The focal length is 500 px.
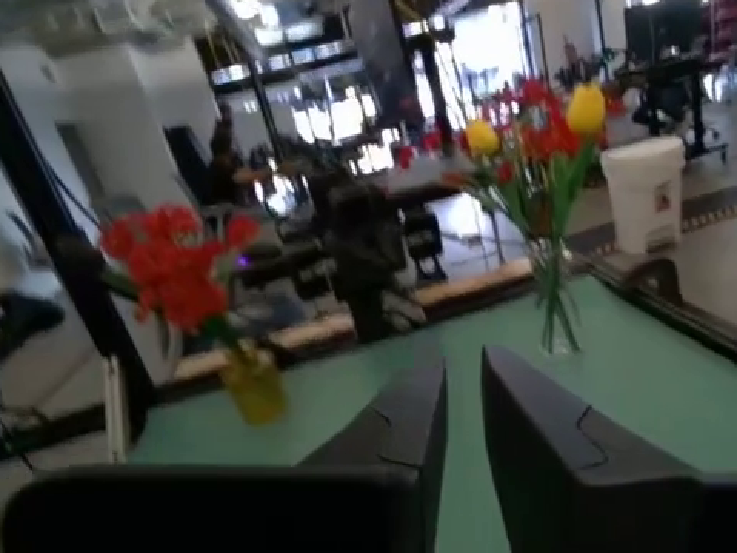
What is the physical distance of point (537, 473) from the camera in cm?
6.9

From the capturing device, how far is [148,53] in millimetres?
4870

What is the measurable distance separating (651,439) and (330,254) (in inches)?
15.23

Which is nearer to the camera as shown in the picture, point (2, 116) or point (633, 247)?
point (2, 116)

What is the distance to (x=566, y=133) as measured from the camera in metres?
0.527

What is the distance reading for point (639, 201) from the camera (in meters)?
2.750

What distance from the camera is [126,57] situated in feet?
16.011

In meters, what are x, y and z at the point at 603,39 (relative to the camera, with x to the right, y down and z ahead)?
(2.144, -2.159, 4.340)

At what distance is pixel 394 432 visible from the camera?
0.217ft

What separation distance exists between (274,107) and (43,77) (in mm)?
2212

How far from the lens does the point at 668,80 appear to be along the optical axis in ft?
13.817

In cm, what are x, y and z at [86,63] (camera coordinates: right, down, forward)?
(-259.1, -196.6, 487.9)

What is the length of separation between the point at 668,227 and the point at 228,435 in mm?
2972

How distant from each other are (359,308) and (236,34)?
15.041 feet

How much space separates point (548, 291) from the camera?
0.591 meters

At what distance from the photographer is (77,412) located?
82.8cm

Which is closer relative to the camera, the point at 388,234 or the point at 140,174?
the point at 388,234

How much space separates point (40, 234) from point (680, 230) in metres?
3.358

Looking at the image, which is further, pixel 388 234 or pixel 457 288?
pixel 457 288

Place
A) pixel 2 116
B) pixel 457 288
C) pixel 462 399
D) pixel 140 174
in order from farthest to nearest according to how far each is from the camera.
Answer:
1. pixel 140 174
2. pixel 457 288
3. pixel 2 116
4. pixel 462 399

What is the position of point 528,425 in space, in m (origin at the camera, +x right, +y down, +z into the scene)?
(0.023, 0.022, 0.071)

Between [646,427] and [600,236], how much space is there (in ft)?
10.130

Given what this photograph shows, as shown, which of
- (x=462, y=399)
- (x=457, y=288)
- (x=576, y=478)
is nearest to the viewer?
(x=576, y=478)
